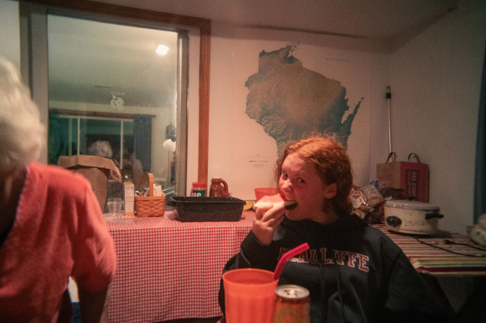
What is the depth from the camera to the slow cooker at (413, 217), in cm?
169.5
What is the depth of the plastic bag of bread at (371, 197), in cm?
208.6
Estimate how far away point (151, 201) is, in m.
1.917
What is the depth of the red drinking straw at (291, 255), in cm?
66.9
